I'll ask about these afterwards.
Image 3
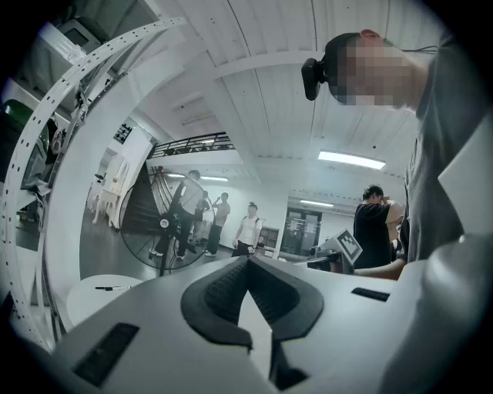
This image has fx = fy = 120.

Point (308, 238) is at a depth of 4.50 m.
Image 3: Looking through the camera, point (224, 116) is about 1.55 m away.
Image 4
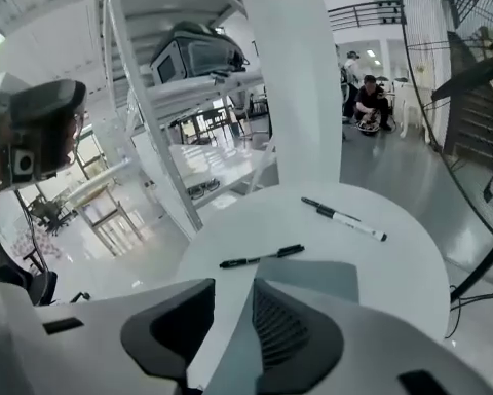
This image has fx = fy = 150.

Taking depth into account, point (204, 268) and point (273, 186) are 0.30 m apart.
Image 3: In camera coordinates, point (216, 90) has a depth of 1.19 m.
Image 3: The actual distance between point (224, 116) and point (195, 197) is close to 1.41 m.
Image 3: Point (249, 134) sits 2.14 m from the camera.
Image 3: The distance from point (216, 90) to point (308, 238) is 5.55 m.
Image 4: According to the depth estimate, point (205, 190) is 0.64 m from the camera.
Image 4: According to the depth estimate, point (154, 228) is 1.65 m from the camera.
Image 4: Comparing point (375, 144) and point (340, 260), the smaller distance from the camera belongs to point (340, 260).
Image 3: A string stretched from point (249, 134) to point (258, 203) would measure 2.09 m.
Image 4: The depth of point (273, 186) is 0.45 m.
